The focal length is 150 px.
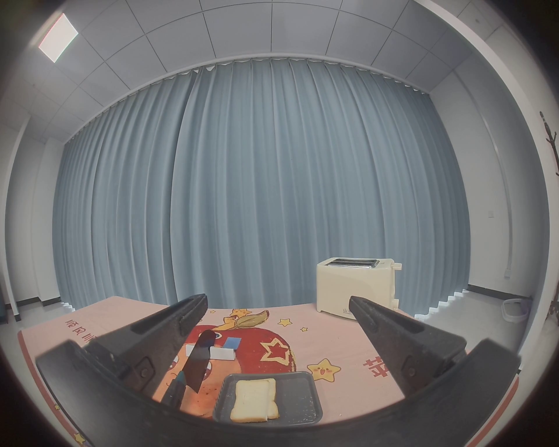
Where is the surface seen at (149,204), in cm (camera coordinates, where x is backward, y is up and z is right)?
(-96.3, 15.3, -102.2)

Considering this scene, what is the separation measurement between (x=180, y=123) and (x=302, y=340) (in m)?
1.645

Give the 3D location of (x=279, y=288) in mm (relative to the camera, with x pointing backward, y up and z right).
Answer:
(-989, -444, -1)

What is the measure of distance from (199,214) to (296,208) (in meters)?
0.666

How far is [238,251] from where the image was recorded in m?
0.991

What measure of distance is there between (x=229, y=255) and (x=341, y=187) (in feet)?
3.056

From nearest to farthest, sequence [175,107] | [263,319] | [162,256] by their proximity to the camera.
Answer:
[263,319] → [162,256] → [175,107]

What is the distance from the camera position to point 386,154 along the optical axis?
108.5cm

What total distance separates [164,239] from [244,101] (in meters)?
1.297

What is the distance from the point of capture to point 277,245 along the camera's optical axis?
1006 millimetres

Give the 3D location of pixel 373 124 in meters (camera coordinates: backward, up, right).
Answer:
(-1.101, 0.924, 0.874)

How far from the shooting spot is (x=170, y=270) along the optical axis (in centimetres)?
94.5

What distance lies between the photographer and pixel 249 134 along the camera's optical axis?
104.3 cm

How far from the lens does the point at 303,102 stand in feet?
3.539

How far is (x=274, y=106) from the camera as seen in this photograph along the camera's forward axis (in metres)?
1.057

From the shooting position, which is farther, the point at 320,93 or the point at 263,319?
the point at 320,93

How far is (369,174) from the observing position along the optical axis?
1.069 metres

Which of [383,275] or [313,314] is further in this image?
[313,314]

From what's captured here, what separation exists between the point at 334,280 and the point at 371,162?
1.122 meters

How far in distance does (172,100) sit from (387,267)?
1992 millimetres

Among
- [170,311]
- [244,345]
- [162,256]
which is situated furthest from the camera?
[162,256]

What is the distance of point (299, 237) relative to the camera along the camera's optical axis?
1.022 meters

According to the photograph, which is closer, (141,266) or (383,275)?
(383,275)
